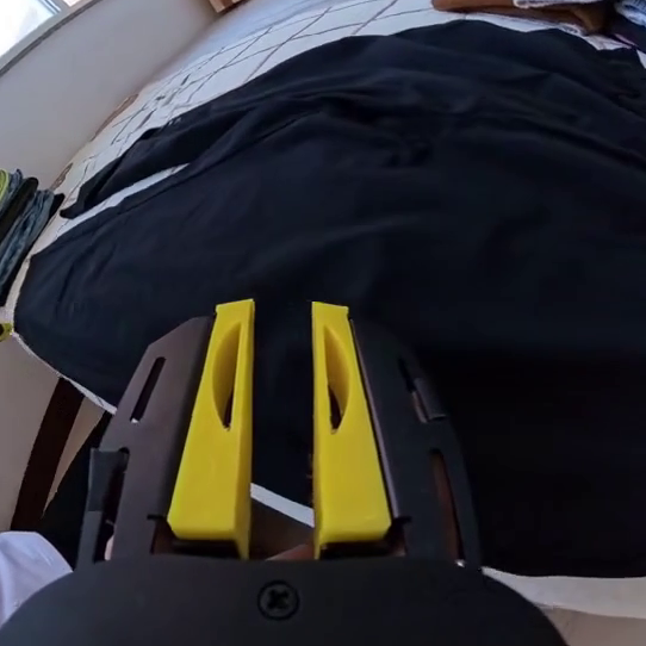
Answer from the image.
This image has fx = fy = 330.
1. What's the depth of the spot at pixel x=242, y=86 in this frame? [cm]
43.2 centimeters
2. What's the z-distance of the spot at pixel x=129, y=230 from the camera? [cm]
34.2 centimeters
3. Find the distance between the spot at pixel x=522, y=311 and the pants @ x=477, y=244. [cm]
4.2 centimeters
